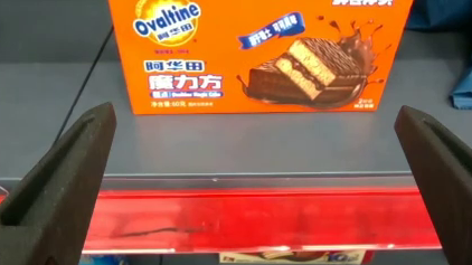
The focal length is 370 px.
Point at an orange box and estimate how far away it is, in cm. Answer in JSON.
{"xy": [260, 30], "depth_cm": 23.3}
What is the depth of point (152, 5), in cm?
22.1
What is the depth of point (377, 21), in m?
0.231
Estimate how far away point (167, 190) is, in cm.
22.8
